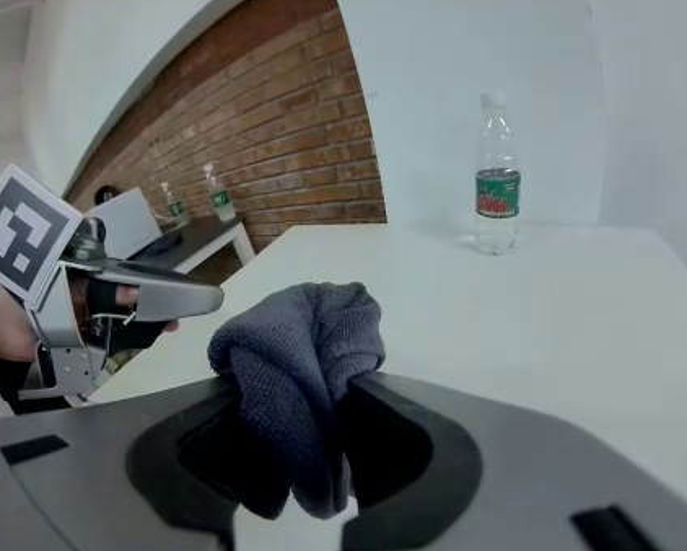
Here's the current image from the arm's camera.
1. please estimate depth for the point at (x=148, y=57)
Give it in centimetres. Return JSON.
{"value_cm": 47}
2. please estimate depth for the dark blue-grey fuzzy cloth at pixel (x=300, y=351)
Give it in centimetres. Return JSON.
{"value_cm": 9}
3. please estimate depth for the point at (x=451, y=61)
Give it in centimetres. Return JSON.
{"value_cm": 29}
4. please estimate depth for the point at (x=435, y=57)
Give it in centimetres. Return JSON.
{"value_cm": 30}
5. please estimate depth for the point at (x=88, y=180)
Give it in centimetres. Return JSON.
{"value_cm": 138}
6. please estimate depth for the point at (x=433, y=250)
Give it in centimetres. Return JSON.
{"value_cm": 40}
